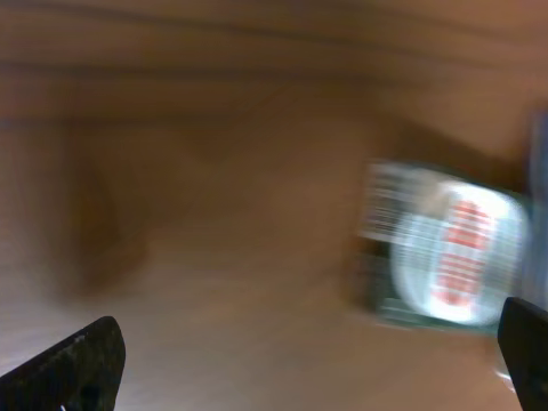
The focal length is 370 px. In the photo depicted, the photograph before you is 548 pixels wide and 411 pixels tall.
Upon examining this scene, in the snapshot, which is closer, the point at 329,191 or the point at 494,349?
the point at 329,191

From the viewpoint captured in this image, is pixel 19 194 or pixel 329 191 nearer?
pixel 19 194

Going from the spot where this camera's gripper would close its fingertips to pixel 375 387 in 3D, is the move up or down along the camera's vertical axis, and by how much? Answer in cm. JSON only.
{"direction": "down", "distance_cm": 4.7}

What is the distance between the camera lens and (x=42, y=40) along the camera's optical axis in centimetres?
11.2

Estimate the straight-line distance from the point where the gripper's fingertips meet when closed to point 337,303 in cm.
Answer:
6.1

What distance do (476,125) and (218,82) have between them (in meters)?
0.122

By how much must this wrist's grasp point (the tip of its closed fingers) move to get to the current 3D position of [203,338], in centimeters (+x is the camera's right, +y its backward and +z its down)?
(-3.1, -3.9, 1.3)

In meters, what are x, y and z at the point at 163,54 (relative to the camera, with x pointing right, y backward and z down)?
(-0.036, -0.123, -0.049)

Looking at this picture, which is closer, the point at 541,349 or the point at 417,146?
the point at 541,349

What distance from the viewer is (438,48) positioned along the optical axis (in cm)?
15.8

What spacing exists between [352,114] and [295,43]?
3.5cm

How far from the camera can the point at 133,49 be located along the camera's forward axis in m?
0.120

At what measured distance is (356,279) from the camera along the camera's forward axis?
15.4cm

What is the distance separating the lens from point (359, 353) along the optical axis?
0.519 ft

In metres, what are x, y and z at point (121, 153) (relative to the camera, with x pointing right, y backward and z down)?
(-0.048, -0.121, -0.017)

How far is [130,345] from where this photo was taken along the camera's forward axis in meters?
0.126

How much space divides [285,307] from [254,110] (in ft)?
0.247

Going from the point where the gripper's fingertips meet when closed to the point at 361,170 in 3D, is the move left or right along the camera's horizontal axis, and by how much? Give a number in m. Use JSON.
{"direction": "right", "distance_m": 0.030}

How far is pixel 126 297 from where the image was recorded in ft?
0.410

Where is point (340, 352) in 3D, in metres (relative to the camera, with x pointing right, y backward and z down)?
(0.028, -0.155, 0.062)

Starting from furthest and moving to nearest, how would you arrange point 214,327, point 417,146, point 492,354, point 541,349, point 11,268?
point 492,354 → point 417,146 → point 214,327 → point 11,268 → point 541,349

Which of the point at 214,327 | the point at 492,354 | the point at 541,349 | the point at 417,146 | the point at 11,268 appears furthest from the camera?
the point at 492,354

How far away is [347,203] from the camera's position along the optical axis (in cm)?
15.0

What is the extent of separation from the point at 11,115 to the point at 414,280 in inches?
5.87

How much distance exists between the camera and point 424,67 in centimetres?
15.6

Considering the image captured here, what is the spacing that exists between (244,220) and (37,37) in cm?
8.4
